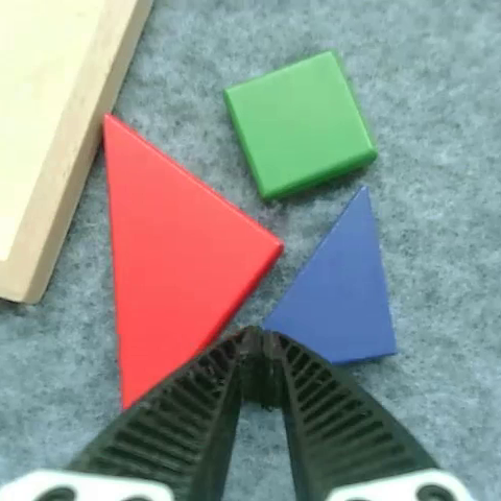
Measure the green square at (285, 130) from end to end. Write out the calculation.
Real size ≈ 3.4 cm
Edges: (243, 147), (356, 104)
Size in the image = √((356 - 243)² + (147 - 104)²) = 121 px
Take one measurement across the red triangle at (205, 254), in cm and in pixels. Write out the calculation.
Real size ≈ 4.6 cm
Edges: (113, 261), (281, 250)
Size in the image = √((281 - 113)² + (261 - 250)²) = 168 px
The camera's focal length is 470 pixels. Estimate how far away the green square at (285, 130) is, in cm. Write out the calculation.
Depth = focal length × real size / size in the image = 470 × 3.4 / 121 = 13.2 cm
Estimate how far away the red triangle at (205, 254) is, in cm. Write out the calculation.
Depth = focal length × real size / size in the image = 470 × 4.6 / 168 = 12.9 cm
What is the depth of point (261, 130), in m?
0.133
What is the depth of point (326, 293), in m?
0.126
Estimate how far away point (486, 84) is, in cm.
14.2
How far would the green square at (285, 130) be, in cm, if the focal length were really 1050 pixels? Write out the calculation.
Depth = focal length × real size / size in the image = 1050 × 3.4 / 121 = 29.5 cm
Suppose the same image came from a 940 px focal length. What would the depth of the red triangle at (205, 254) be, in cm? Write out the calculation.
Depth = focal length × real size / size in the image = 940 × 4.6 / 168 = 25.7 cm
